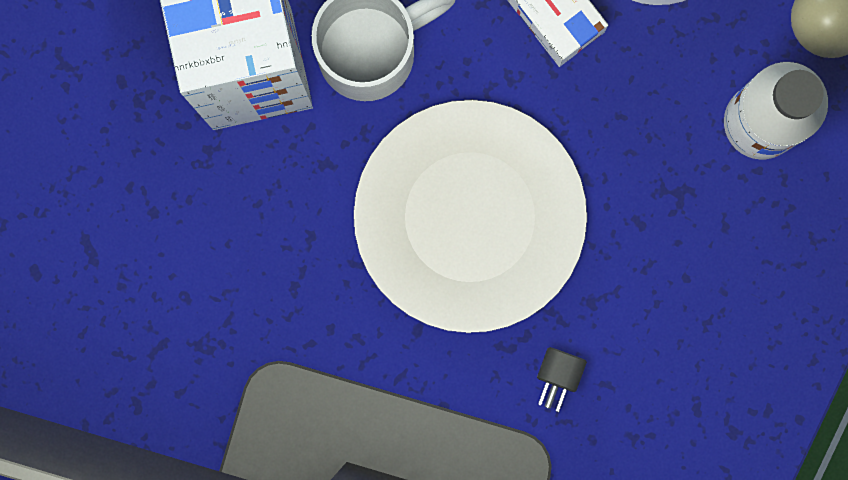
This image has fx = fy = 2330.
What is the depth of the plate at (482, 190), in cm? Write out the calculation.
Real size ≈ 15.9 cm
Edge pixels: (418, 319), (521, 113)
Size in the image = √((521 − 418)² + (319 − 113)²) = 230 px
Depth = focal length × real size ÷ size in the image = 2330 × 15.9 ÷ 230 = 161.1 cm
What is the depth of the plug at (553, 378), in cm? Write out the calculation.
Real size ≈ 2.9 cm
Edge pixels: (538, 373), (577, 387)
Size in the image = √((577 − 538)² + (387 − 373)²) = 41 px
Depth = focal length × real size ÷ size in the image = 2330 × 2.9 ÷ 41 = 164.8 cm
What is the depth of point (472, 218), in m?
1.618
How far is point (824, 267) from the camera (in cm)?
162.0
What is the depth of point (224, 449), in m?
1.613
